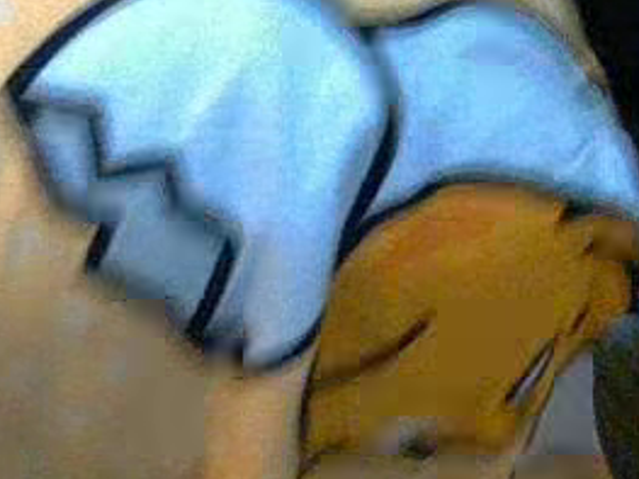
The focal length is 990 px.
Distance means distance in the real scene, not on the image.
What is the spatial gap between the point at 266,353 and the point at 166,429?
0.034 m

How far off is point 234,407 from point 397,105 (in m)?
0.082

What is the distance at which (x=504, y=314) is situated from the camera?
281 millimetres

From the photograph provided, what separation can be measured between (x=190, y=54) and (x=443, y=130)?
6.4 centimetres

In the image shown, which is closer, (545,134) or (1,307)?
(1,307)

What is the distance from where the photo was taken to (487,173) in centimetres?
25.2

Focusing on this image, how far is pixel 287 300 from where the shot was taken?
9.12 inches

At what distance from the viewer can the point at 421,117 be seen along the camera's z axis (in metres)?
0.239

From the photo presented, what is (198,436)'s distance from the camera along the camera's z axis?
0.247m

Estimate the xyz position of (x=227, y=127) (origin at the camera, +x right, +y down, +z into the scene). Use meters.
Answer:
(-0.021, -0.025, 0.219)

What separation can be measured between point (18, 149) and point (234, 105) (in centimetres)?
4.9

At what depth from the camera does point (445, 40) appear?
24.3 centimetres

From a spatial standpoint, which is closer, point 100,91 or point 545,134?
point 100,91

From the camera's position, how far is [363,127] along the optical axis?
0.231 meters

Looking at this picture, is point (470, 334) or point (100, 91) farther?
point (470, 334)

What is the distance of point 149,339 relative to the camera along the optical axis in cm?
22.9

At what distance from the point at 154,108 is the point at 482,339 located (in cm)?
11.9

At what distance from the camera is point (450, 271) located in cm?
26.0

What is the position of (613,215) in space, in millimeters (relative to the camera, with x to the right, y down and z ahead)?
(79, -7, 280)

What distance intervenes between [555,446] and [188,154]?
0.212m

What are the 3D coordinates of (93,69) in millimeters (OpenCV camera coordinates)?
(-50, -37, 214)
